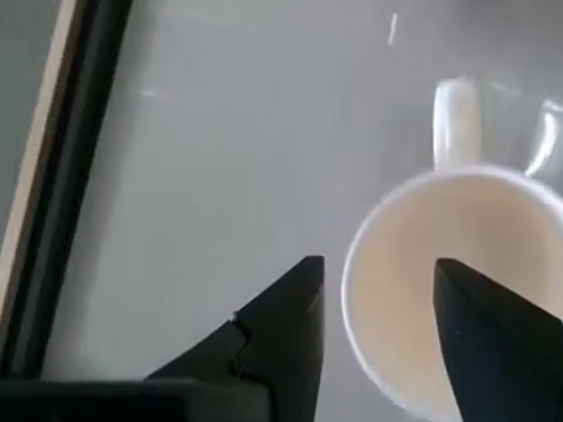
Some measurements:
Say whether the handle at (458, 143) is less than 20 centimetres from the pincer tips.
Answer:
yes
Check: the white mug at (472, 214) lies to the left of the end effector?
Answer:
no
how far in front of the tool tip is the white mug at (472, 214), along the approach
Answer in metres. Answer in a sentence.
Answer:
The fingertips would draw even with the white mug at (472, 214) after a forward move of 0.063 metres.
